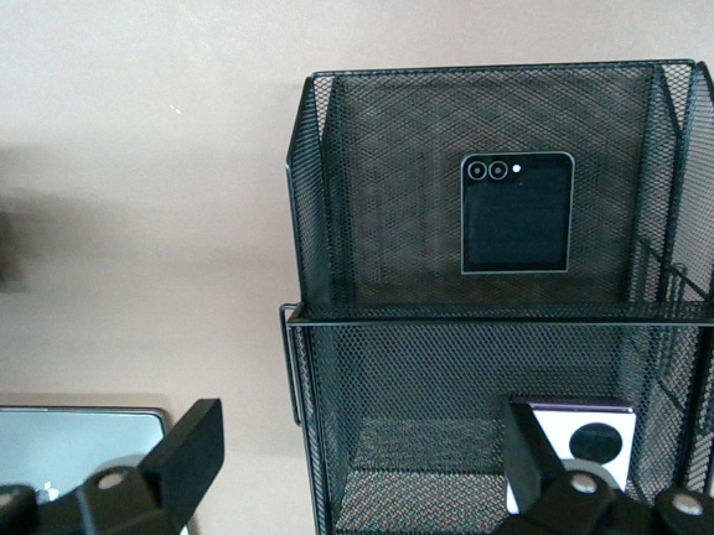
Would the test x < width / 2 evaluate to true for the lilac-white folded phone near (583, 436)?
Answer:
no
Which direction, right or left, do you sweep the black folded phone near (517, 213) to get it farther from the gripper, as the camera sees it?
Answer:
right
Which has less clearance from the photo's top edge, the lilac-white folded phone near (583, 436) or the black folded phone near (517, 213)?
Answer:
the black folded phone
